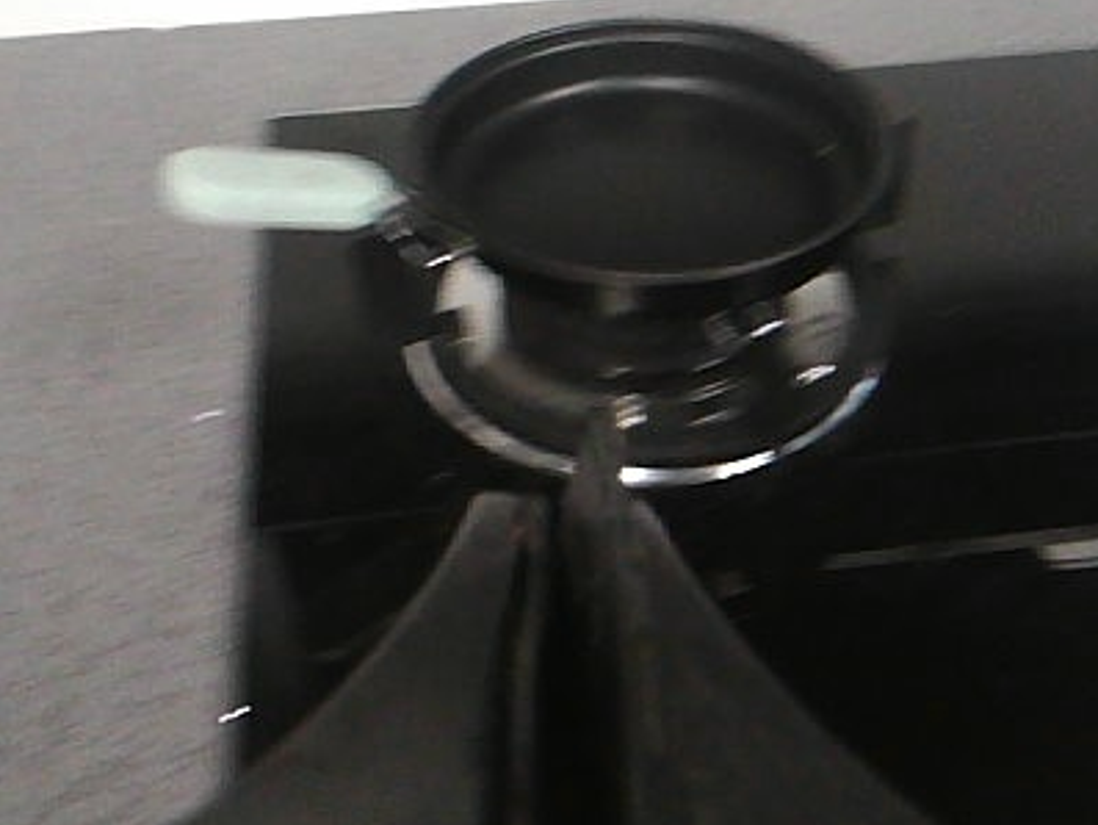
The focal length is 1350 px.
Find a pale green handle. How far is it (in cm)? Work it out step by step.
Pixel: (219, 186)
Opposite edges: (161, 188), (394, 188)
Span in the image = 394 − 161 = 233 px
Physical span ≈ 6.9 cm
Distance from the camera = focal length × physical span ÷ span in the image = 1350 × 6.9 ÷ 233 = 40.0 cm
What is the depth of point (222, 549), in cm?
43.6
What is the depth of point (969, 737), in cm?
37.5
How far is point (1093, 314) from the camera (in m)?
0.505
